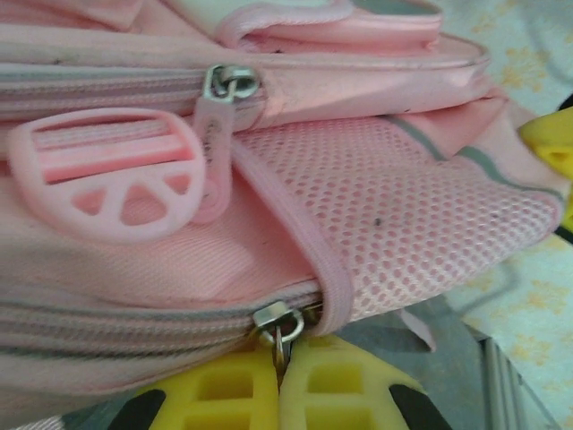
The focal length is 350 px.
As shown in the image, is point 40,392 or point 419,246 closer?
point 40,392

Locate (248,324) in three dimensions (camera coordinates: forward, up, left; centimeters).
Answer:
(7.0, -2.2, 0.7)

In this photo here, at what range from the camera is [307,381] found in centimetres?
6.7

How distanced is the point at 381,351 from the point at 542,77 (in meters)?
0.357

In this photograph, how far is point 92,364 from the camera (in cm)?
7.0

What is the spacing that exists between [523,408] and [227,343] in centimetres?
58.8

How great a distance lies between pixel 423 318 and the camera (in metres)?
0.409

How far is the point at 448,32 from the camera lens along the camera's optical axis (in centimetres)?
42.1

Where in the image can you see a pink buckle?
[107,174]

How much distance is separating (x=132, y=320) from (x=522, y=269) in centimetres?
55.1

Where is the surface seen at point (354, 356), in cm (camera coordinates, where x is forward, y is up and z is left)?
(7.3, -2.9, -1.5)

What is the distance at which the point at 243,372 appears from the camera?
7.1cm

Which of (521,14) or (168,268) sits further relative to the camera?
(521,14)

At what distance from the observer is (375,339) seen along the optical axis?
318 millimetres

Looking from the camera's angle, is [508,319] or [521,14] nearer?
[521,14]

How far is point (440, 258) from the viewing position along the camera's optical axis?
9.0 centimetres

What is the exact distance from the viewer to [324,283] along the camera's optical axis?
0.073m

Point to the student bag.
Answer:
(420, 207)

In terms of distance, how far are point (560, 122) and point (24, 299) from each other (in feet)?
0.621
